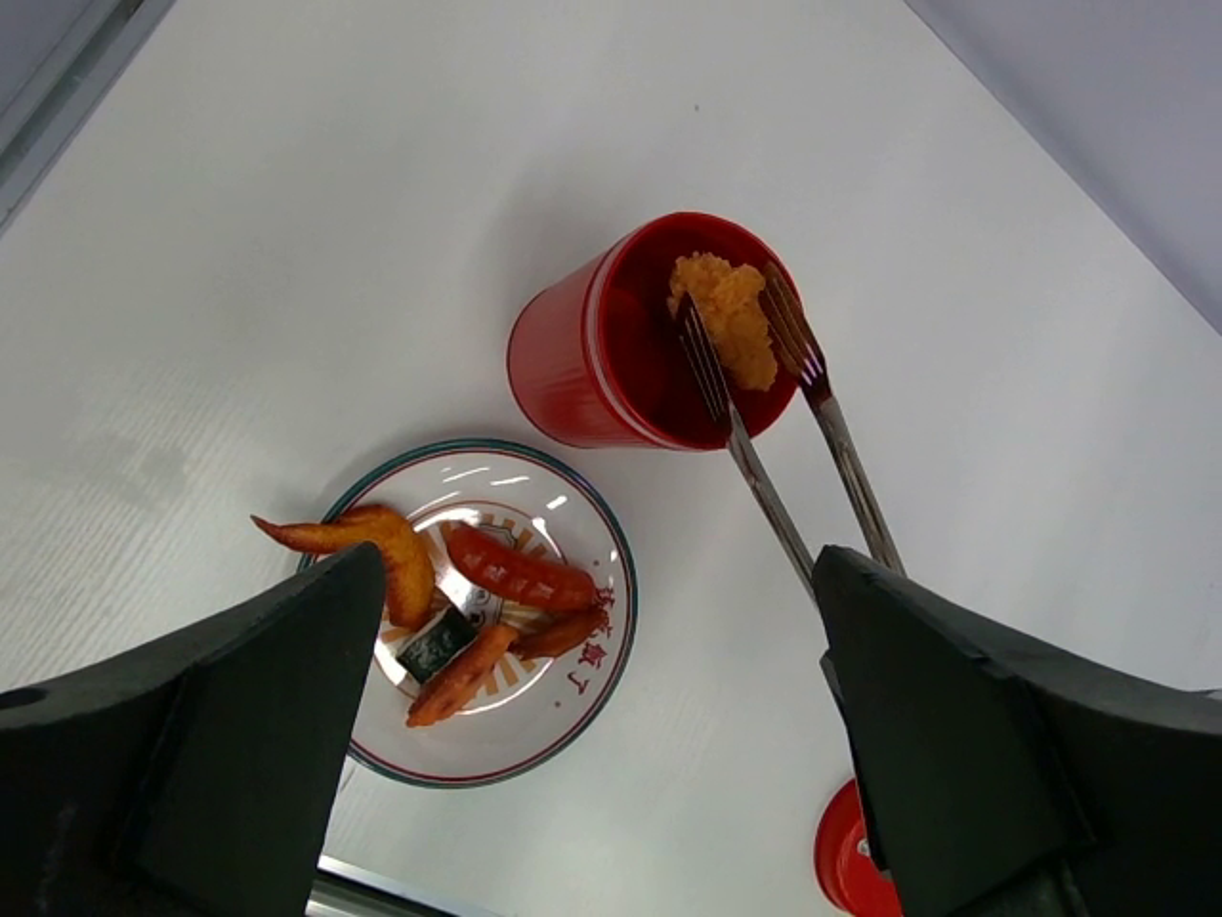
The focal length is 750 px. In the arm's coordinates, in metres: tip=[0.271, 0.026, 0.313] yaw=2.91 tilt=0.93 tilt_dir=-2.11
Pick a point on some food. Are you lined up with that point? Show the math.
Food: at (722, 291)
Going straight down, the gripper lands at: (409, 497)
Error right in the picture ≈ 0.116 m
Error up in the picture ≈ 0.098 m
Picture right, in the arm's axes = (cos(yaw), sin(yaw)) = (cos(2.91), sin(2.91)) = (-0.973, 0.230)
Picture up, in the arm's axes = (-sin(yaw), cos(yaw)) = (-0.230, -0.973)
Move = error right × picture right + error up × picture up = 0.116 × (-0.973, 0.230) + 0.098 × (-0.230, -0.973) = (-0.135, -0.069) m
New position = tip + move = (0.271, 0.026) + (-0.135, -0.069) = (0.136, -0.043) m
Distance to move = √((-0.135)² + (-0.069)²) = 0.152 m
Lined up (within 0.02 m)? 0.152 ≥ 0.02, so no
